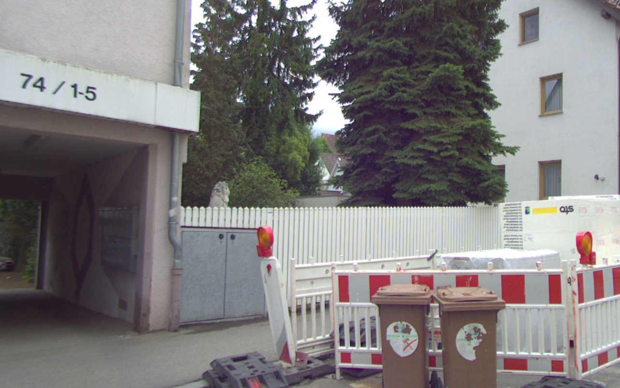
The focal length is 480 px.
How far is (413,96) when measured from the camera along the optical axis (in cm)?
1066

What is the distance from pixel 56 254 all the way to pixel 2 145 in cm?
482

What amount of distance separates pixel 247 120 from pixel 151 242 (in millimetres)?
27115

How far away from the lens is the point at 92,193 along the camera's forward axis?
947 centimetres

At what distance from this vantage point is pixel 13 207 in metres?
16.2

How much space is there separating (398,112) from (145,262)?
22.8ft

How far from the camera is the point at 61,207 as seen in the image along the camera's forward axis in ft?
39.3

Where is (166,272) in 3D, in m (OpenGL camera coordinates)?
(-1.81, -0.97, -6.32)

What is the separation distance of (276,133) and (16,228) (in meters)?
14.8

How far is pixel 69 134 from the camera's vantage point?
586 centimetres

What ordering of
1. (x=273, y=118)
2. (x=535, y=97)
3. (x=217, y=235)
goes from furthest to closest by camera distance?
(x=273, y=118), (x=535, y=97), (x=217, y=235)

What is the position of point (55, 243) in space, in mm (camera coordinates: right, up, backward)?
(-6179, -1176, -12303)

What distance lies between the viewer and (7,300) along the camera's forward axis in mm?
10583

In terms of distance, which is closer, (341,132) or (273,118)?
(341,132)

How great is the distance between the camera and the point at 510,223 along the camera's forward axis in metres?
6.08

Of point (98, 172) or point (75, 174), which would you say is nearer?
point (98, 172)

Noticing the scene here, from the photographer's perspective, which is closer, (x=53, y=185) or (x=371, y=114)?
(x=371, y=114)

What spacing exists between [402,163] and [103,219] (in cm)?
608

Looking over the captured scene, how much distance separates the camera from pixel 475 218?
34.2ft

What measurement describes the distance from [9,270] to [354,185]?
18861 mm

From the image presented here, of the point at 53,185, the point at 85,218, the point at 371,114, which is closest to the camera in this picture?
the point at 85,218

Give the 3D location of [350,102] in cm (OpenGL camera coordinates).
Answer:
(97, 208, -1126)

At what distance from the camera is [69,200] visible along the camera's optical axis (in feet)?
37.3
